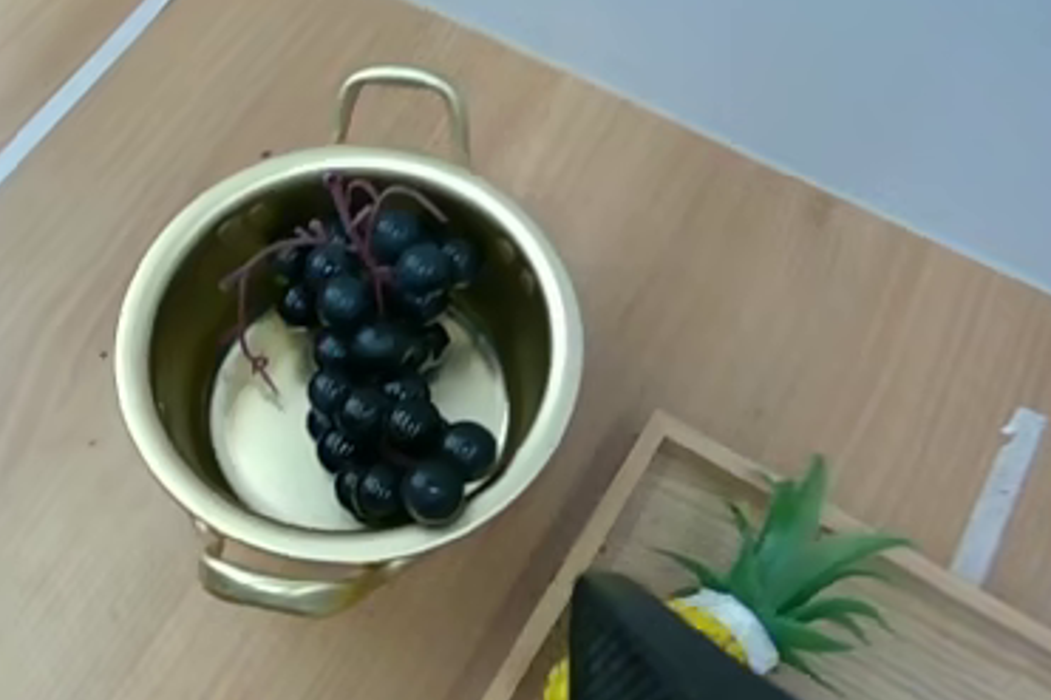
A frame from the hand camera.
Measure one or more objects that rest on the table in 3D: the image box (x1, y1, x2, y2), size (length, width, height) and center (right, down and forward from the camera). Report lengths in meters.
gold metal pot: [116, 65, 584, 615], [0.170, 0.164, 0.095], [-0.065, 0.004, 0.408] m

